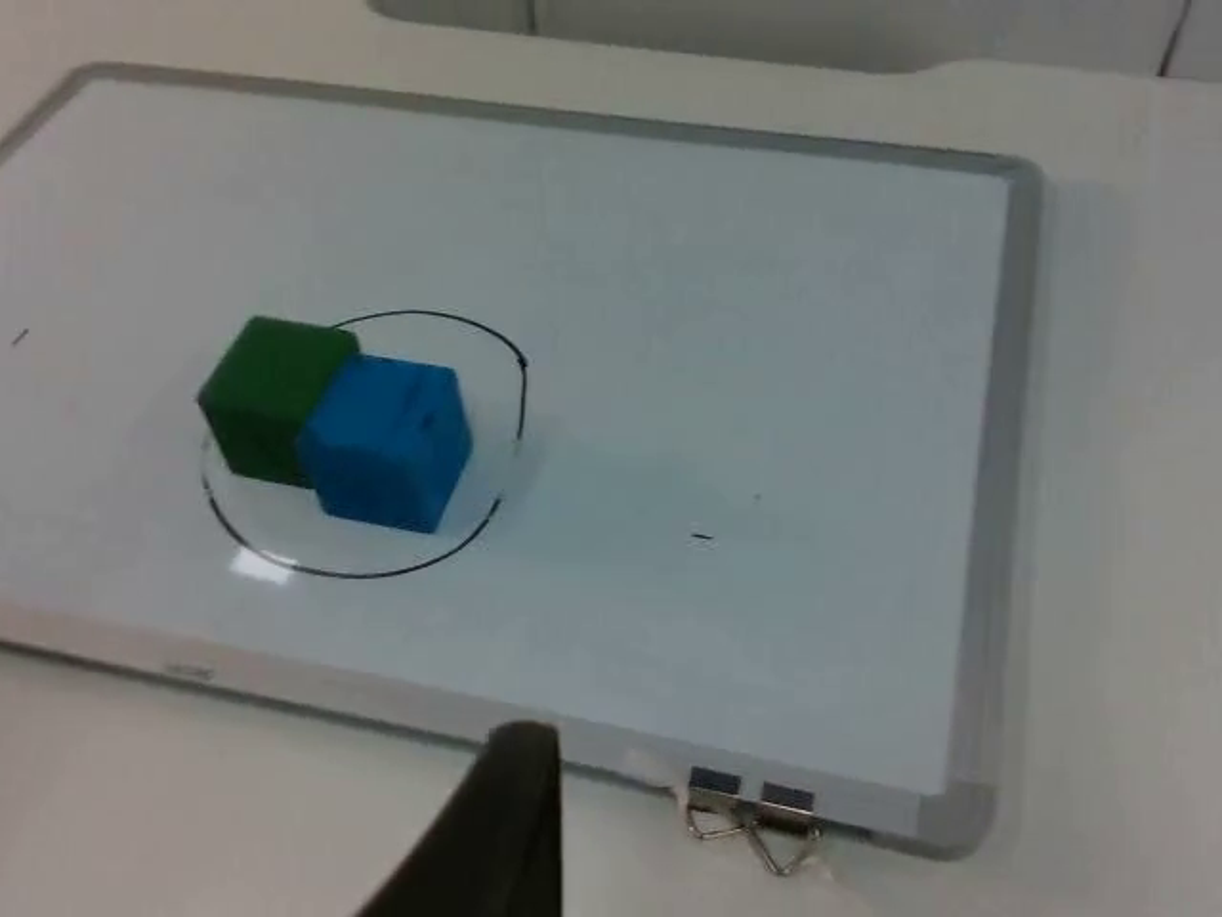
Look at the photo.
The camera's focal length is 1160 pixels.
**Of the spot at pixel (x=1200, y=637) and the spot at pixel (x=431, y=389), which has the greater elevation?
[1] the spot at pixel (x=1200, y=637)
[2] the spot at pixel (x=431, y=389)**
2

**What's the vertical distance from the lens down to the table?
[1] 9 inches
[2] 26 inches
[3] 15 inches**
3

